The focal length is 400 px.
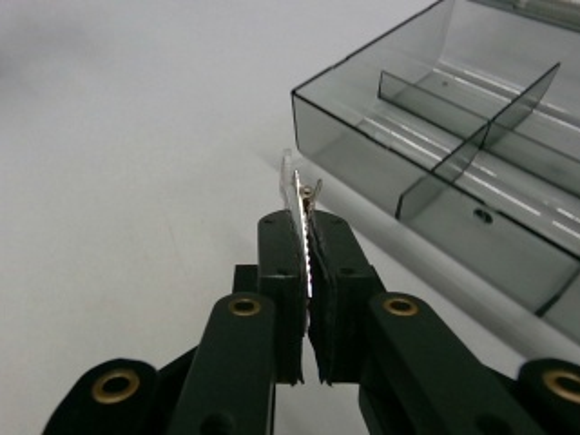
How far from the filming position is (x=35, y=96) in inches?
10.31

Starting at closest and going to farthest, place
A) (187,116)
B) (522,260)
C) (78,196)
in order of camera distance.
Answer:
(522,260)
(78,196)
(187,116)

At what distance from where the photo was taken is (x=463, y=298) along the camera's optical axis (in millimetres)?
153

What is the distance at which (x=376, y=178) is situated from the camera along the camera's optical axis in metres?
0.160

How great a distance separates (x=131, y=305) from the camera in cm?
15.8

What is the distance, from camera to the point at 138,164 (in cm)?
21.2

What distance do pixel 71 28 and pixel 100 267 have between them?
0.263 metres

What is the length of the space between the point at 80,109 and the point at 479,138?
0.766 ft

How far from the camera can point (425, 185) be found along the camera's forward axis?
140mm

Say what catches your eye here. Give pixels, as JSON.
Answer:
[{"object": "thin silver toothed metal clip", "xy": [299, 194]}]

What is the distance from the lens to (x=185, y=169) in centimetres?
20.6

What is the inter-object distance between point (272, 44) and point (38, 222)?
19.2cm

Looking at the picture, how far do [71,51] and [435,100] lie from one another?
0.272 metres

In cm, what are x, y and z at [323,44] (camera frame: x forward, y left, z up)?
(27.4, -2.3, 12.0)

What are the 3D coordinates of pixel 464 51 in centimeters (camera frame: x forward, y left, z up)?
(23.2, -10.0, 9.6)

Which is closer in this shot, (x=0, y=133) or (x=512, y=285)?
(x=512, y=285)

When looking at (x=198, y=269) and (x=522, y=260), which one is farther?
(x=198, y=269)

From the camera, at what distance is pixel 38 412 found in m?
0.134
